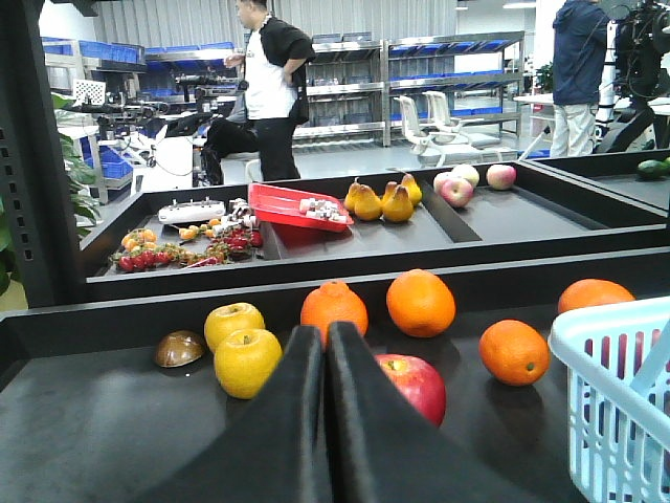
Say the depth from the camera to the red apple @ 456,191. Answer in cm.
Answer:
~134.1 centimeters
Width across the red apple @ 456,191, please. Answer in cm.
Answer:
~8.3 centimeters
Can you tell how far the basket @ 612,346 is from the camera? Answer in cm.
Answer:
~46.8 centimeters
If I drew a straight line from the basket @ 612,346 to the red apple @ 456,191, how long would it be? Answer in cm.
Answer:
~90.2 centimeters
